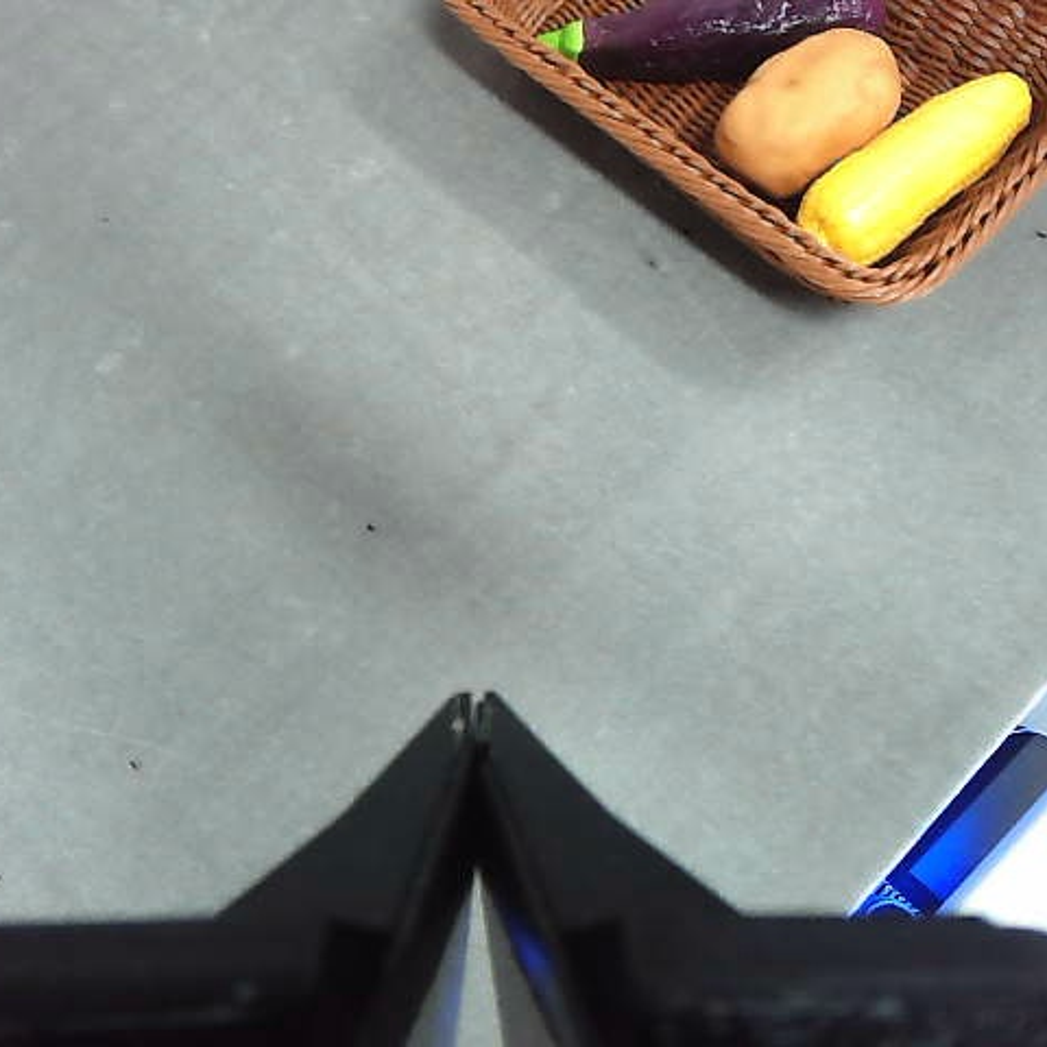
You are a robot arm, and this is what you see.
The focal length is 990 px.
**Is the yellow corn cob small enough across to fit a 10cm opening? True or false?**
True.

**Distance of the potato seen at [823, 97] relative to the eggplant seen at [664, 38] (cm)?**
approx 9.6cm

**Who's closer to the camera, the eggplant or the yellow corn cob?**
That's the yellow corn cob.

**Checking: how far is the potato from my camera right now (cm)?**
It's about 44.9cm away.

